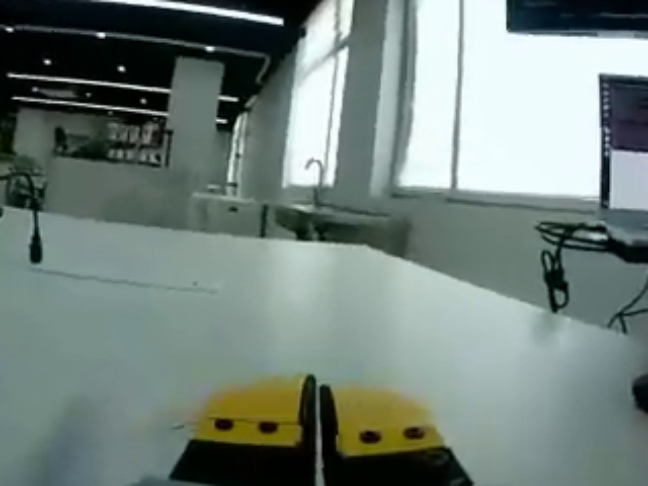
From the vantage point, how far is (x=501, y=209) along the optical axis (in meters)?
1.411

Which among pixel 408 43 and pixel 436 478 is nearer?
pixel 436 478

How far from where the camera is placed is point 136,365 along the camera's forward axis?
28.8 cm

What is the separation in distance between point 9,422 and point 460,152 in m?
1.801

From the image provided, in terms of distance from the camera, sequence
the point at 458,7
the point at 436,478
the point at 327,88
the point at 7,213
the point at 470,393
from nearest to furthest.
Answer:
the point at 436,478 < the point at 470,393 < the point at 7,213 < the point at 458,7 < the point at 327,88

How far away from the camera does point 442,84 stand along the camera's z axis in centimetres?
185.6

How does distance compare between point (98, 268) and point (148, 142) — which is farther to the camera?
point (148, 142)

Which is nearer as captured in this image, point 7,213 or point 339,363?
point 339,363

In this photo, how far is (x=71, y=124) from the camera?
4.390m

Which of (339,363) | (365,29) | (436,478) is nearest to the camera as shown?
(436,478)

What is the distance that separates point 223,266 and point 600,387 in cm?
56.1

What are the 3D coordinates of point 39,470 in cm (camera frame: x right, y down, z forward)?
(-12.9, 11.1, 14.4)

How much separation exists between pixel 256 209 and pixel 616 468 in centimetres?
292.3

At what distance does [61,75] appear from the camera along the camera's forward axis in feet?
13.856

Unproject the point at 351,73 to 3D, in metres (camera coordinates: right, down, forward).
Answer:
(0.181, -1.118, 2.684)

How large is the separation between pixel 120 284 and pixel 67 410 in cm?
30.5

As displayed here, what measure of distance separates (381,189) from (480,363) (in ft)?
6.577

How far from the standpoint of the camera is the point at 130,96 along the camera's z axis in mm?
4468

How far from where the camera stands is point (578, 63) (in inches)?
43.16

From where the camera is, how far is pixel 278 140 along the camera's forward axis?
187.09 inches

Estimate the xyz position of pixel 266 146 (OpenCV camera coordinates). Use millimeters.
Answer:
(-665, -1092, 4794)

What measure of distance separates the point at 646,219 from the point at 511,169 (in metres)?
1.033

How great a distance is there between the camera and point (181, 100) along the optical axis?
4487mm
